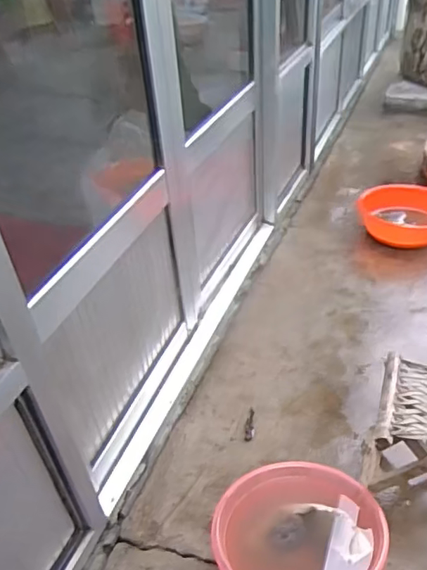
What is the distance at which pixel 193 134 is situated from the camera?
146.7 cm

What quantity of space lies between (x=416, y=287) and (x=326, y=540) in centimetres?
105.1

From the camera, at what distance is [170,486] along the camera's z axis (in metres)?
1.21

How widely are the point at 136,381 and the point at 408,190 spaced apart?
50.23 inches

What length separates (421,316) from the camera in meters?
1.61

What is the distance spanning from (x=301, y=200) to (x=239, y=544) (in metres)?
1.58

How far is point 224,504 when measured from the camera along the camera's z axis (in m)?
0.97

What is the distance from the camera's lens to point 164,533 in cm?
105.7

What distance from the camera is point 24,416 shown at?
85.4 cm

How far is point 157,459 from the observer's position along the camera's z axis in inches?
48.34

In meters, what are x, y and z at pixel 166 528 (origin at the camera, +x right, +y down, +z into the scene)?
(-0.104, 0.519, 1.065)

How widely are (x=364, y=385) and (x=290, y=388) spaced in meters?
0.21

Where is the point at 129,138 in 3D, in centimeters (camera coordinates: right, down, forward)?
(-18.9, -31.9, 146.7)

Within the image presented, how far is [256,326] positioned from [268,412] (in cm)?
37.2

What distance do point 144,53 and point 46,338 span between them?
596 mm

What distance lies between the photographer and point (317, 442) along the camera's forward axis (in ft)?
4.02

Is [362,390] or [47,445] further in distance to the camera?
[362,390]

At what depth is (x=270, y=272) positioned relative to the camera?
187.5 centimetres

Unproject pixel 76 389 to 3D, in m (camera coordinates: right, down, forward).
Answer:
(-0.264, 0.215, 1.067)
